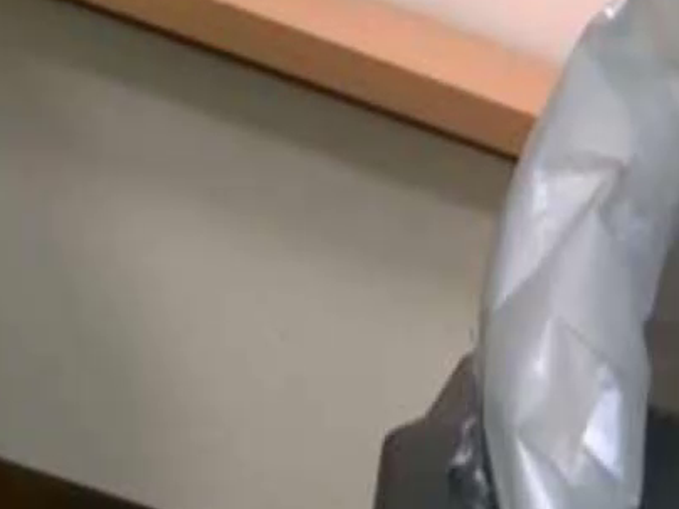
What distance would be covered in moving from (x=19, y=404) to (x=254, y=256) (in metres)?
0.11

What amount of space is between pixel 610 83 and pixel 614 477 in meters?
0.05

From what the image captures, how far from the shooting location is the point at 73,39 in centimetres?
33.0

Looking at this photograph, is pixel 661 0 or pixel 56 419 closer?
pixel 661 0

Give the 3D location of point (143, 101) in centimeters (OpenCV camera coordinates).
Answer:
(-7.3, -4.3, 33.0)

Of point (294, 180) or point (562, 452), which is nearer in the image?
point (562, 452)

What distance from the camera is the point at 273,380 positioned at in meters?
0.34

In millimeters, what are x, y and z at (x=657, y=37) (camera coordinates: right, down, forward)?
(52, -27, 130)

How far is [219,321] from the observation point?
342 mm

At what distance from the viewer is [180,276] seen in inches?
13.44

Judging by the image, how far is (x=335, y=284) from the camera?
1.087 ft

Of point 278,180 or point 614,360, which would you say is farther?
point 278,180

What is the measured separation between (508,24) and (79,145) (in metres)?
0.36

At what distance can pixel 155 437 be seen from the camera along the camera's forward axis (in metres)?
0.36

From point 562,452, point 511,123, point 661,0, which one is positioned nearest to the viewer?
point 562,452

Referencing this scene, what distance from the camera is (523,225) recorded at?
0.12 metres

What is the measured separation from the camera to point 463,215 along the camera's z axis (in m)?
0.32

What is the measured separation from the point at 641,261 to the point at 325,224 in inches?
8.43

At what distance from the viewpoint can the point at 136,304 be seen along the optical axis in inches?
13.64

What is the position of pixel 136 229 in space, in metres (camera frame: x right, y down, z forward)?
(-0.079, -0.007, 0.340)

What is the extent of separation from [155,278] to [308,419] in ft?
0.24

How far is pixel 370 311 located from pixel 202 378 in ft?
0.24

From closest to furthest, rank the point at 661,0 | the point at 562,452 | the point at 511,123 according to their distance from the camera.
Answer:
the point at 562,452 → the point at 661,0 → the point at 511,123
